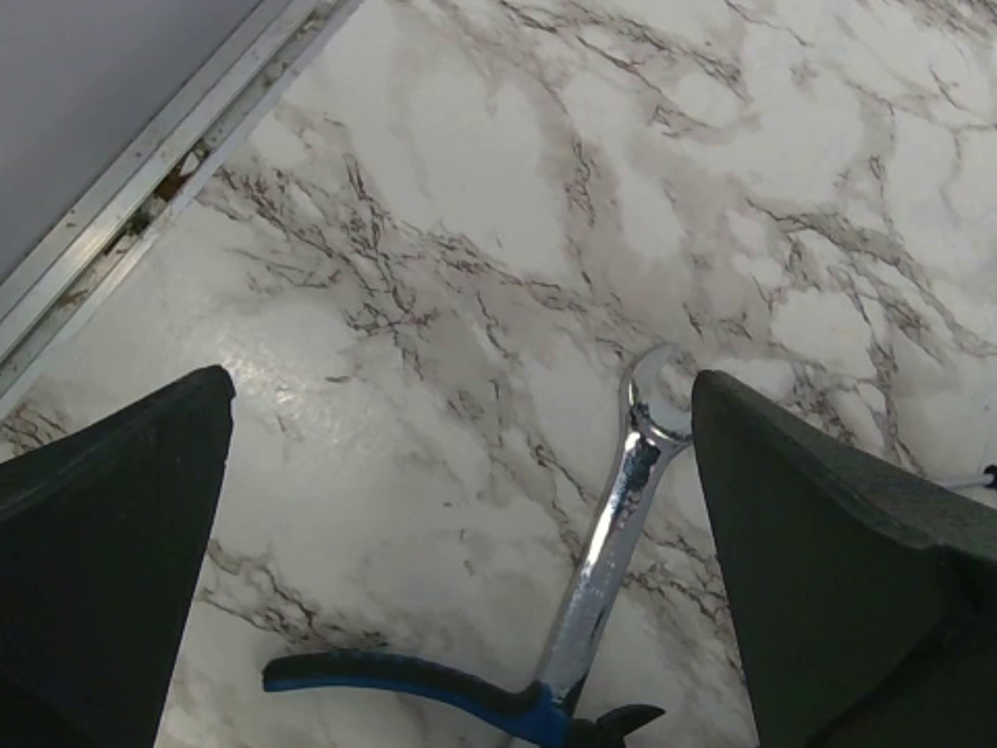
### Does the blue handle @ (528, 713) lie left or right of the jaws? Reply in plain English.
With the gripper as reference, the blue handle @ (528, 713) sits to the right.

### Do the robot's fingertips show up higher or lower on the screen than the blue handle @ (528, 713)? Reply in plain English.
In the picture, the robot's fingertips appear higher than the blue handle @ (528, 713).

